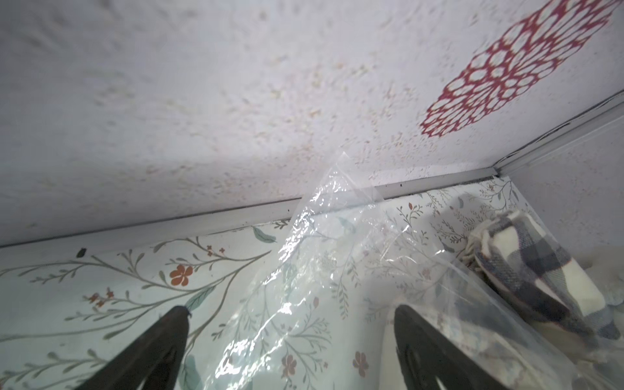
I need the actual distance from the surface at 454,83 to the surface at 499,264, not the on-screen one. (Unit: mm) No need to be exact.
209 millimeters
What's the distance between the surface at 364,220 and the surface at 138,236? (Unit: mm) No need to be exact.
225 millimeters
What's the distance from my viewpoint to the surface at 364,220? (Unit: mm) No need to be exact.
264 millimeters
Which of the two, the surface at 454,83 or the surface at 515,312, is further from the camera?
The surface at 515,312
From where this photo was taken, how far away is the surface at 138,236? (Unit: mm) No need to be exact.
171 millimeters
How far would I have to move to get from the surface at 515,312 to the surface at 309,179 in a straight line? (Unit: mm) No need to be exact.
300 millimeters
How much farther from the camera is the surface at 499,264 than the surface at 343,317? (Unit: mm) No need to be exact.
64 millimeters
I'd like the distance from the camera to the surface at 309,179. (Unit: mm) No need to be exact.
248 millimeters
